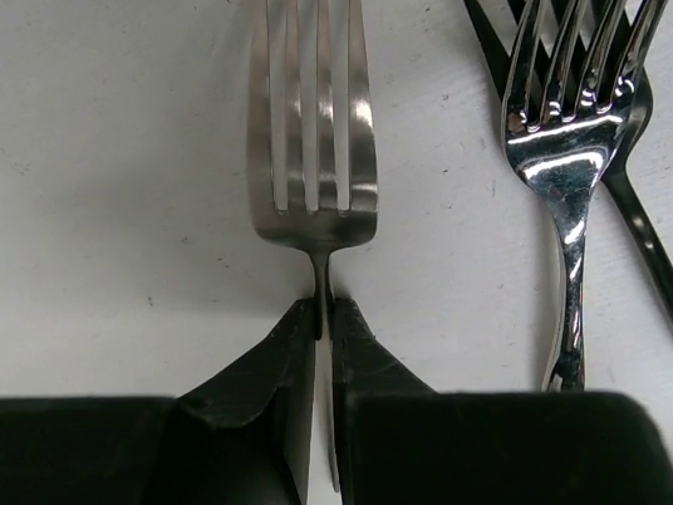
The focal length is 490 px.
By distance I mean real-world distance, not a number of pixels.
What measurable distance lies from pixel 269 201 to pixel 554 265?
80 mm

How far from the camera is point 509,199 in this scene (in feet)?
0.393

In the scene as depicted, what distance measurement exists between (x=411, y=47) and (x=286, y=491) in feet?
0.270

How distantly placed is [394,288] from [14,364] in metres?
0.133

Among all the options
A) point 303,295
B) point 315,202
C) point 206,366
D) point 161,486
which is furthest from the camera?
point 206,366

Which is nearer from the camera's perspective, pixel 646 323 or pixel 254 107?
pixel 254 107

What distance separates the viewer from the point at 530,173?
0.110 m

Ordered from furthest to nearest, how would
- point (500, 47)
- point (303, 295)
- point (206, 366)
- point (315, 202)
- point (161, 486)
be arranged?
point (206, 366) > point (303, 295) > point (315, 202) > point (500, 47) > point (161, 486)

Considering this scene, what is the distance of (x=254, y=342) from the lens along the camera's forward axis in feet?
0.522

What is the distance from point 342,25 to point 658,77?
2.57 inches

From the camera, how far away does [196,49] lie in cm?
9.5

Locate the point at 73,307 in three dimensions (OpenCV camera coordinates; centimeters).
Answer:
(-7.9, 1.6, 14.7)

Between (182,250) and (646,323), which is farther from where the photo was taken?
(646,323)

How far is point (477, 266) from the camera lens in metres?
0.136

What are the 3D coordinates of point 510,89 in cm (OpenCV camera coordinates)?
(3.5, -3.2, 9.7)

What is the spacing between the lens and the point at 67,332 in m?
0.155

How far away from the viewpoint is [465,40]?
93mm

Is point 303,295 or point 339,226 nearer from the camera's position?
point 339,226

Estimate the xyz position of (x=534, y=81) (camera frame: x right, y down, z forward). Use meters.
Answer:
(0.039, -0.034, 0.096)

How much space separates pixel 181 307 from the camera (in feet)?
0.482

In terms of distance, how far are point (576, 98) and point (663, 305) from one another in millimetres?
85

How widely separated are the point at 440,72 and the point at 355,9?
0.021 meters

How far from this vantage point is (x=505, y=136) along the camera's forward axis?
0.104 meters
